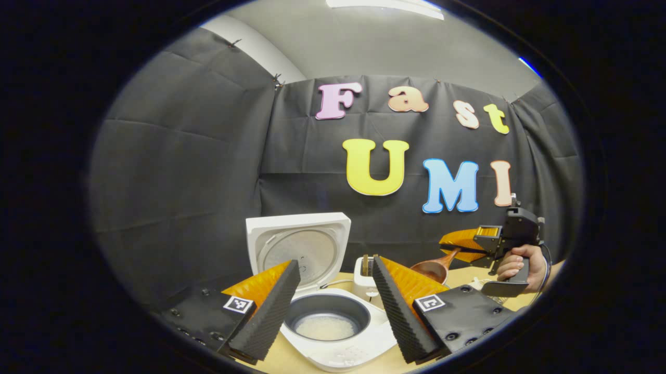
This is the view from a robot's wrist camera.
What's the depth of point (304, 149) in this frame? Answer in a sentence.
That's 91.3 cm.
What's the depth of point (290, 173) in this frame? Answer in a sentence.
That's 91.1 cm.
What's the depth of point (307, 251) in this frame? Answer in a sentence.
That's 36.1 cm.
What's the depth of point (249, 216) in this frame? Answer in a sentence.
That's 83.9 cm.
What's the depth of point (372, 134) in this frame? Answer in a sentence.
That's 85.5 cm.
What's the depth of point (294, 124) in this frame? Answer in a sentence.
That's 94.2 cm.
